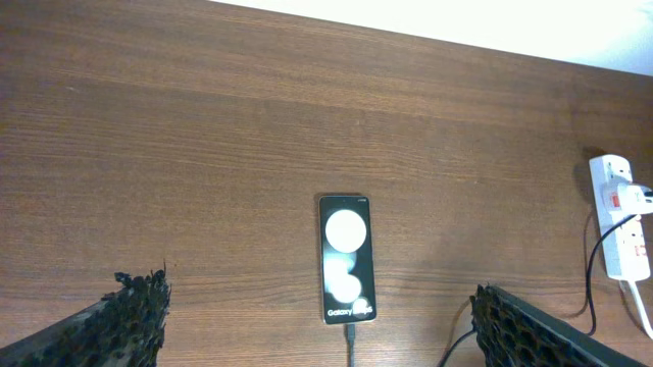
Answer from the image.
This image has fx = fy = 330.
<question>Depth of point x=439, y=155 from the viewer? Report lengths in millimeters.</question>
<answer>517 millimeters.</answer>
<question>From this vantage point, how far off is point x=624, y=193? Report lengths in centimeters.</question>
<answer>51.4 centimeters.</answer>
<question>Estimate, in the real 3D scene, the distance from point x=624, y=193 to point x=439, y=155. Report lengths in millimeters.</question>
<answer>298 millimeters.</answer>
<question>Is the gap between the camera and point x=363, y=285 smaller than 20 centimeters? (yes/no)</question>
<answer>No.</answer>
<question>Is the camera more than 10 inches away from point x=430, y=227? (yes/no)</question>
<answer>Yes.</answer>
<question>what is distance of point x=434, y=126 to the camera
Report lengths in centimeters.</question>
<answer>52.7 centimeters.</answer>
